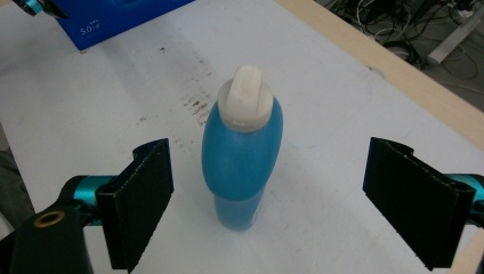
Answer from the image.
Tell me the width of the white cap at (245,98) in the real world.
0.032 meters
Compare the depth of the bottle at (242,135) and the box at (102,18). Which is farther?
The box
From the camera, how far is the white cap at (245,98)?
0.135 meters
